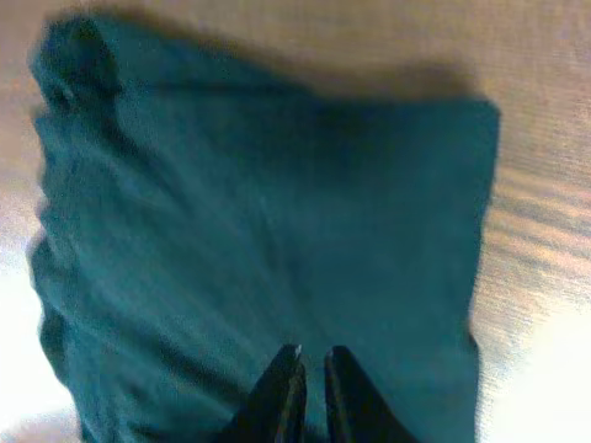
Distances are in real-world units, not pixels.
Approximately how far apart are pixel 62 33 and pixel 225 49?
0.11 metres

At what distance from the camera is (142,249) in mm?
245

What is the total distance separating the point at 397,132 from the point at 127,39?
0.17 meters

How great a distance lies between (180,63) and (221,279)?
0.415 feet

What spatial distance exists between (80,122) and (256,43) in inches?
4.72

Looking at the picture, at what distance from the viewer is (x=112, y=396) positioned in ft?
0.89

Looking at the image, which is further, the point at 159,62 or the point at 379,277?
the point at 159,62

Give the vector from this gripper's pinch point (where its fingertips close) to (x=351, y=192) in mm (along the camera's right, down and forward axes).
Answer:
(23, -48, 96)

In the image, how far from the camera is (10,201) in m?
0.31

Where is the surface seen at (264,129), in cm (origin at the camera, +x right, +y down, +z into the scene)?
(-1.6, -4.8, 21.0)

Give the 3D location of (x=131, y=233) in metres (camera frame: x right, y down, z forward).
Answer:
(-0.099, 0.007, 0.246)

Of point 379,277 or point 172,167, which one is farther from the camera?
point 172,167

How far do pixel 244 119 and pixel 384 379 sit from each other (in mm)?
152

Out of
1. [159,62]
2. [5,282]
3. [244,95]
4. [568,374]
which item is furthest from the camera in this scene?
[5,282]

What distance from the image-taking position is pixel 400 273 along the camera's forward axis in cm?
19.0

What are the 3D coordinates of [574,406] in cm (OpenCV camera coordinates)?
(12.2, 8.1, 16.8)

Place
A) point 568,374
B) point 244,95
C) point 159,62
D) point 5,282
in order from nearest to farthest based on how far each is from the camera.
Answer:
point 568,374 < point 244,95 < point 159,62 < point 5,282

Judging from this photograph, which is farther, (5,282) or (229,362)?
(5,282)

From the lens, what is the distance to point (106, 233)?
0.25 m

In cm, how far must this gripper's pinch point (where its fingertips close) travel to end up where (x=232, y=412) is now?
15.6

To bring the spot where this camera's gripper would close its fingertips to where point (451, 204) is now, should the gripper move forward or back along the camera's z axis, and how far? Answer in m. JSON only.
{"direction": "forward", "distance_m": 0.081}

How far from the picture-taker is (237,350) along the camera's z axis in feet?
0.74

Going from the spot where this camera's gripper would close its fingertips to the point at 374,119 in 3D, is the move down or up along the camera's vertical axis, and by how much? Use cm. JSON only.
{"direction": "up", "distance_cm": 8.2}

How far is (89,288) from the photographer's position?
26.2cm

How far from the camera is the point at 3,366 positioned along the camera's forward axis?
12.84 inches

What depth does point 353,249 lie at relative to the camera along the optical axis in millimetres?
195

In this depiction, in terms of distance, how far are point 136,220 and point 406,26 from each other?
0.18 m
